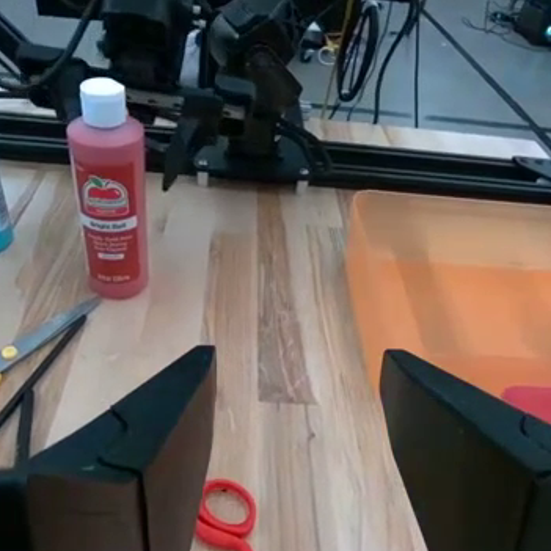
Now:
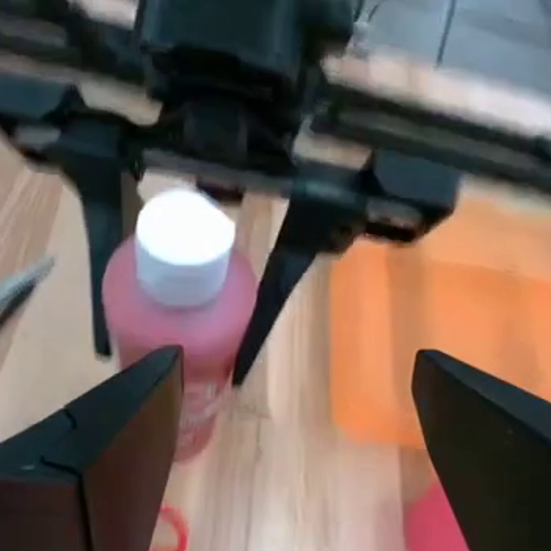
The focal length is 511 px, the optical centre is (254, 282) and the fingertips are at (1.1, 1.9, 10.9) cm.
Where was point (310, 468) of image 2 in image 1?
[363, 443]
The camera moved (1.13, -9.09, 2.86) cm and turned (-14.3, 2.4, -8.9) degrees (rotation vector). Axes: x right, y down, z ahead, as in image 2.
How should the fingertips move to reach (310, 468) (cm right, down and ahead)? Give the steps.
Match in image 1: (363, 443)
Lens distortion: small
Without the rotation = (363, 443) rotated by (14.3, -2.4, 8.9) degrees = (321, 323)
Disparity in y = 323 - 468 = -145 px
Pixels from centre = 323 - 282 = 41 px
Depth = (focal length * move down - pixels from centre * move ahead) / disparity = (511 * (-9.09) - 41 * 2.86) / (-145) = (-4644.99 - 117.26) / (-145) = -4762.25 / (-145) = 32.8 cm
Right of the camera = (x - centre x) * depth / focal length = (310 - 254) * 32.8 / 511 = 3.6 cm
Down from the camera = (y - centre y) * depth / focal length = (468 - 282) * 32.8 / 511 = 11.9 cm
Offset = (right, down, depth) - fingertips = (3.6, 11.9, 32.8) - (1.1, 1.9, 10.9) = (2.5, 10.0, 21.9) cm
Between the fingers? no
